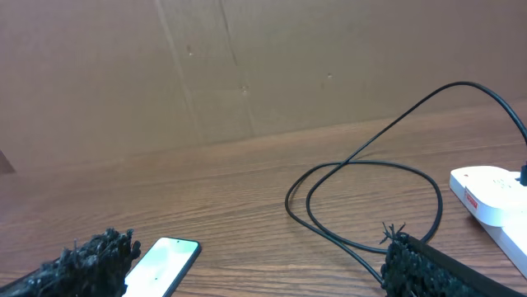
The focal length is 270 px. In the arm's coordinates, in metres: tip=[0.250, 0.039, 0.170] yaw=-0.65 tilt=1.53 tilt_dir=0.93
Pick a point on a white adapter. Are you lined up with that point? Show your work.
White adapter: at (486, 186)
Spot straight below the gripper: below the picture
Offset right in the picture ≈ 0.204 m
Offset up in the picture ≈ 0.158 m
Picture right, in the arm's axes = (cos(yaw), sin(yaw)) = (cos(-0.65), sin(-0.65)) = (0.796, -0.605)
Picture up, in the arm's axes = (-sin(yaw), cos(yaw)) = (0.605, 0.796)
Move = offset right * picture right + offset up * picture up = 0.204 * (0.796, -0.605) + 0.158 * (0.605, 0.796) = (0.258, 0.002) m
New position = tip + move = (0.250, 0.039) + (0.258, 0.002) = (0.508, 0.041) m
Distance to move = sqrt(0.258^2 + 0.002^2) = 0.258 m
Lined up (within 0.02 m)? 0.258 >= 0.02, so no
